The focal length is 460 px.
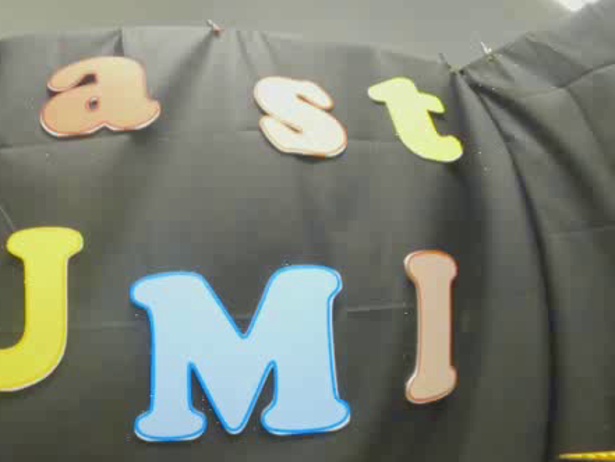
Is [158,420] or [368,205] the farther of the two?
[368,205]

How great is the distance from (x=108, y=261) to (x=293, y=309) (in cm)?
27.9

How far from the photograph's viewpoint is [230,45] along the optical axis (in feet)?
2.697

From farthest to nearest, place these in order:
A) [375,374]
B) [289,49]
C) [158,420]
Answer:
[289,49] > [375,374] > [158,420]

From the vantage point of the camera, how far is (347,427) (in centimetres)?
62.3

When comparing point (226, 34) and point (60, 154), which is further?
point (226, 34)

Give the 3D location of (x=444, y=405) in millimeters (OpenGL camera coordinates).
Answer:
(271, -309, -723)

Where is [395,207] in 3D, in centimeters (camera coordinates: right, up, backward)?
(16.3, 5.3, -80.5)

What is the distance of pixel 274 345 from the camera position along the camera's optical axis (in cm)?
61.8

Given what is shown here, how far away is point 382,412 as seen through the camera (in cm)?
65.7

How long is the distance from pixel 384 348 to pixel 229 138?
0.445 metres

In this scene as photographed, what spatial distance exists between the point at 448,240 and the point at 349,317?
287mm

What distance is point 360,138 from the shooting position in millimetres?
835

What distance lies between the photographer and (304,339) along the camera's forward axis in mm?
643

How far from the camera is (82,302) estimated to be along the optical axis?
537mm

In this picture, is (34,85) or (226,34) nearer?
(34,85)

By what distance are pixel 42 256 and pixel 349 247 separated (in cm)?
47.3

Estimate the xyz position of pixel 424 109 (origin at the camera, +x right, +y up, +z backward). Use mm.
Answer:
(282, 297, -928)

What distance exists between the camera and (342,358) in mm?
655

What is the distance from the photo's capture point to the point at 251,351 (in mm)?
600

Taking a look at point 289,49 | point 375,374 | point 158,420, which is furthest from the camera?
point 289,49

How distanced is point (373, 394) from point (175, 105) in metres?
0.608

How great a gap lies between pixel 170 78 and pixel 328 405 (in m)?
0.654
